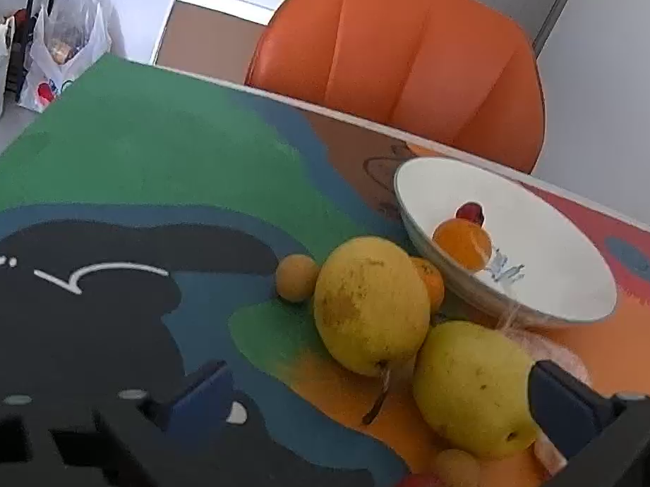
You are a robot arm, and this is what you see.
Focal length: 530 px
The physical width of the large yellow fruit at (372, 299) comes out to 5.8 centimeters.
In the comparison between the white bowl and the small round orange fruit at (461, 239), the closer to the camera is the small round orange fruit.
